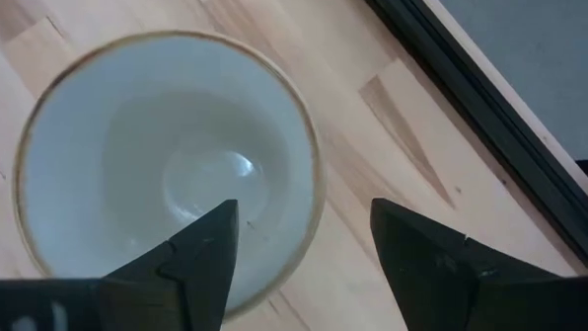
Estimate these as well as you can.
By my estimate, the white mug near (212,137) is 18.7 cm from the camera.
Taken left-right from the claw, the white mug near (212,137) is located 4.7 cm left.
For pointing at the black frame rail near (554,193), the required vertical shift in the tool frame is down.
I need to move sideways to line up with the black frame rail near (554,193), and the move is 17.7 cm right.
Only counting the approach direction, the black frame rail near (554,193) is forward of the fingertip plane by 9.5 cm.
